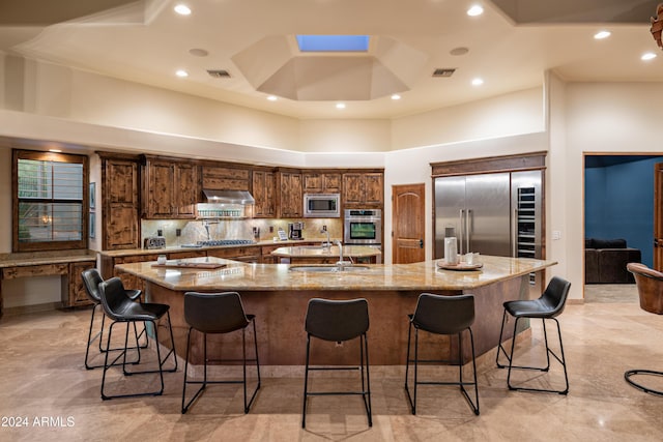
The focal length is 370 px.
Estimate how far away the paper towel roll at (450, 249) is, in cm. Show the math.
Edges: (451, 236), (451, 264)
True span ~ 30.1 cm
Span in pixels = 264 - 236 = 28 px
Depth = focal length * true span / span in pixels = 370 * 30.1 / 28 = 397.8 cm
